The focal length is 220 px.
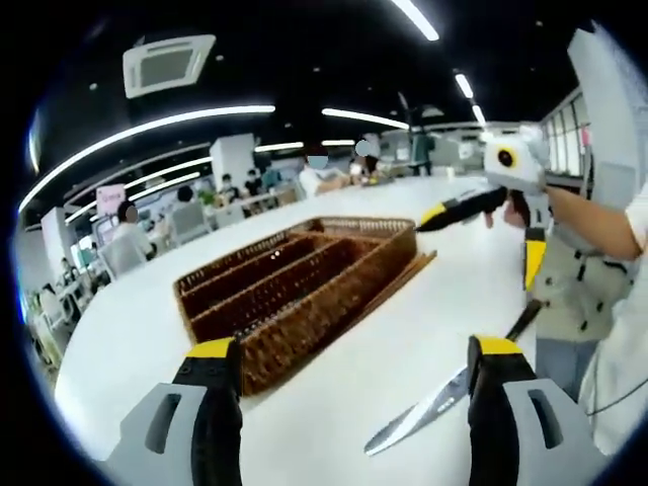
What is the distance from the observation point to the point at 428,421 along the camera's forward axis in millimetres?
100

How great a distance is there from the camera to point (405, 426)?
0.10 m

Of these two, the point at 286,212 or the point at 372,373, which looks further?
the point at 286,212

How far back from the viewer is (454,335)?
168 mm

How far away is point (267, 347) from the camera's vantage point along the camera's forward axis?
0.15m

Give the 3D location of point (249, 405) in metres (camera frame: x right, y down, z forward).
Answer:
(-0.077, 0.127, 0.128)

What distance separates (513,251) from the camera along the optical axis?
276mm

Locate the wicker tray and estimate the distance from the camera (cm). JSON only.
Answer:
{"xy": [305, 284], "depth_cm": 28.0}

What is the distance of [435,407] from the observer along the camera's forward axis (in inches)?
4.27

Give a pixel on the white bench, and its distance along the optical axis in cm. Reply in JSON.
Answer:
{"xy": [405, 303], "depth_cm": 23.0}

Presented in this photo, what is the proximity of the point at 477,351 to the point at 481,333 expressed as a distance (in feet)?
0.34

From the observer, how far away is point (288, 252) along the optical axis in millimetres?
354

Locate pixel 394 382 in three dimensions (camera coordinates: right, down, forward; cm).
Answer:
(3.8, 10.1, 13.9)

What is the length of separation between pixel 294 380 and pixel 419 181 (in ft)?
4.58

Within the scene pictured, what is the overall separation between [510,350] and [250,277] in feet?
1.05

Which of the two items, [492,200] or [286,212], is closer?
[492,200]

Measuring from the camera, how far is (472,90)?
2873 millimetres

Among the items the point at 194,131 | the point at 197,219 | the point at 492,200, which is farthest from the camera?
the point at 194,131

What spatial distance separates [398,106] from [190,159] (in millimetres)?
4535

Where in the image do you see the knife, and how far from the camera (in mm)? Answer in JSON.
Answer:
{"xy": [447, 400], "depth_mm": 111}
